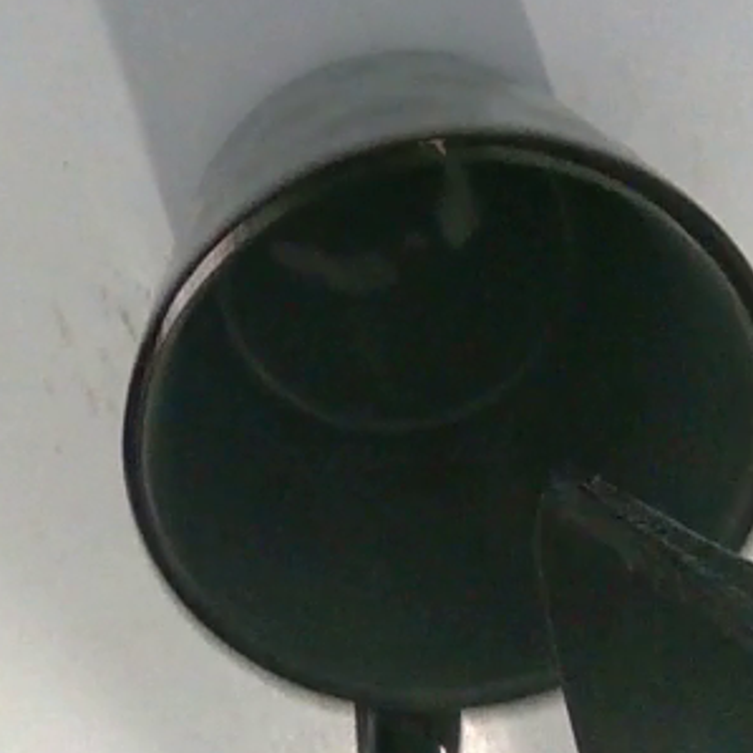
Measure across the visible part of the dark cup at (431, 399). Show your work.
True span ≈ 8.6 cm
Edges: (214, 634), (644, 170)
Apparent span = √((644 − 214)² + (634 − 170)²) = 633 px
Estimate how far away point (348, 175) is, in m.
0.129
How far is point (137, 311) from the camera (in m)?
0.232
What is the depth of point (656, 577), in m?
0.107
